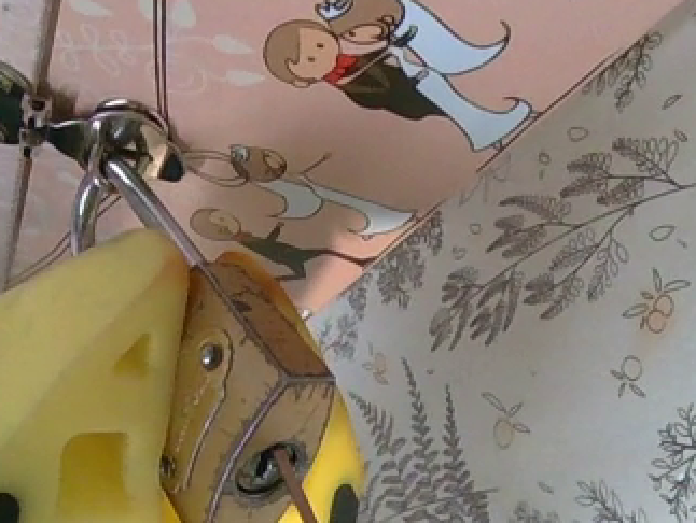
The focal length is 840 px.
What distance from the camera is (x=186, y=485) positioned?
0.10 m

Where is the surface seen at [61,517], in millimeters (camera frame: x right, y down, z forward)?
(-34, 31, 99)

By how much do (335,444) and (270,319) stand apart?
0.03m

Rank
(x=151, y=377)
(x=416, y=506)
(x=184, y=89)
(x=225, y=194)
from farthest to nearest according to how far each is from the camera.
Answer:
(x=416, y=506)
(x=225, y=194)
(x=184, y=89)
(x=151, y=377)

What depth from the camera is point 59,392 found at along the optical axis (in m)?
0.10

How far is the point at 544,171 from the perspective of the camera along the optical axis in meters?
0.21

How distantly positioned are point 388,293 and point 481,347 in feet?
0.19

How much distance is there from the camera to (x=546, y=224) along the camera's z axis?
0.697 ft

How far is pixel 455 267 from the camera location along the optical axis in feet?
0.82

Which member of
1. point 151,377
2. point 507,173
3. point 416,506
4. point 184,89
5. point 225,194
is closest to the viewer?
point 151,377

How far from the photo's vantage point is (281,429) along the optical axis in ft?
0.32

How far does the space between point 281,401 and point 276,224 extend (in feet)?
0.27

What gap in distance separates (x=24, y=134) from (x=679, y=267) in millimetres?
128

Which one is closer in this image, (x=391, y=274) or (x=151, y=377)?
(x=151, y=377)

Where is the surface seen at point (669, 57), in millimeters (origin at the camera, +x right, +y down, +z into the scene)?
(67, -43, 177)

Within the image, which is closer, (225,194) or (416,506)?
(225,194)

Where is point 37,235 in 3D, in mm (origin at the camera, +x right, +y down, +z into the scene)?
(-65, -5, 178)

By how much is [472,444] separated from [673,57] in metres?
0.12

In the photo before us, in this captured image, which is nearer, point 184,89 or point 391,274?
point 184,89

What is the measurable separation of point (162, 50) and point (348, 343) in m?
0.20

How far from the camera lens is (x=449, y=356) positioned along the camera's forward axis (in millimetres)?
251

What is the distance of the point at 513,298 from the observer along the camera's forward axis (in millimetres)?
224

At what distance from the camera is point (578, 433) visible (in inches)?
7.81
